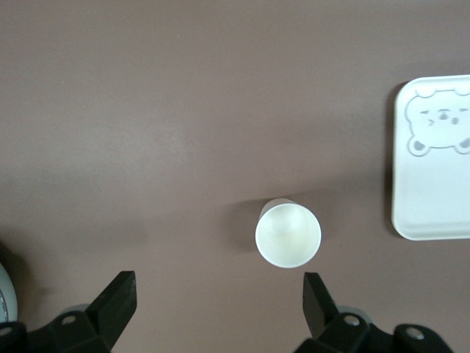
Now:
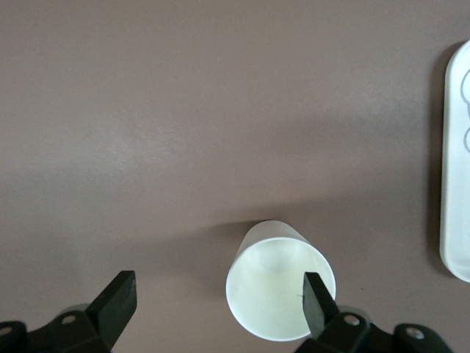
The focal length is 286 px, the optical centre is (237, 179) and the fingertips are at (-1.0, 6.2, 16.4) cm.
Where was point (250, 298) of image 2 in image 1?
[269, 247]
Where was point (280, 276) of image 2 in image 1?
[286, 235]
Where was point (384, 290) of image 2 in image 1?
[355, 246]
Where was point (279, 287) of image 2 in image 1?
[286, 242]
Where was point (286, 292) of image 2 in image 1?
[290, 245]
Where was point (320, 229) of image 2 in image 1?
[313, 204]
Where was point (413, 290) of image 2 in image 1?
[374, 246]
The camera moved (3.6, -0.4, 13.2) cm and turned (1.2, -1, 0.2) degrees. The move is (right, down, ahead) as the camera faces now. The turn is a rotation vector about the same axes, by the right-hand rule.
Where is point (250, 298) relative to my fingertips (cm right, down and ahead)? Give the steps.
In image 1: (269, 247)
Lens distortion: small
With the camera's turn undone = (269, 247) rotated by (-1.2, 1, -0.2) degrees = (274, 253)
Parallax in y = 253 − 298 = -45 px
Pixels from centre = 253 − 179 = 74 px
Depth = (focal length × move down − pixels from centre × move ahead) ÷ parallax = (286 × (-0.4) − 74 × 13.2) ÷ (-45) = (-114.4 − 976.8) ÷ (-45) = -1091.2 ÷ (-45) = 24.2 cm
Right of the camera = (x − centre x) × depth ÷ focal length = (250 − 237) × 24.2 ÷ 286 = 1.1 cm
Down from the camera = (y − centre y) × depth ÷ focal length = (298 − 179) × 24.2 ÷ 286 = 10.1 cm
Offset = (right, down, depth) − fingertips = (1.1, 10.1, 24.2) − (-1.0, 6.2, 16.4) = (2.1, 3.9, 7.8) cm
Between the fingers? no
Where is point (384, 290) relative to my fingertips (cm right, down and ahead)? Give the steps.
In image 1: (355, 246)
Lens distortion: small
With the camera's turn undone = (355, 246) rotated by (-1.2, 1, -0.2) degrees = (362, 252)
Parallax in y = 252 − 290 = -38 px
Pixels from centre = 252 − 179 = 73 px
Depth = (focal length × move down − pixels from centre × move ahead) ÷ parallax = (286 × (-0.4) − 73 × 13.2) ÷ (-38) = (-114.4 − 963.6) ÷ (-38) = -1078 ÷ (-38) = 28.4 cm
Right of the camera ≈ 14.8 cm
Down from the camera ≈ 11.1 cm
Offset = (right, down, depth) − fingertips = (14.8, 11.1, 28.4) − (-1.0, 6.2, 16.4) = (15.8, 4.9, 12.0) cm
Between the fingers? no
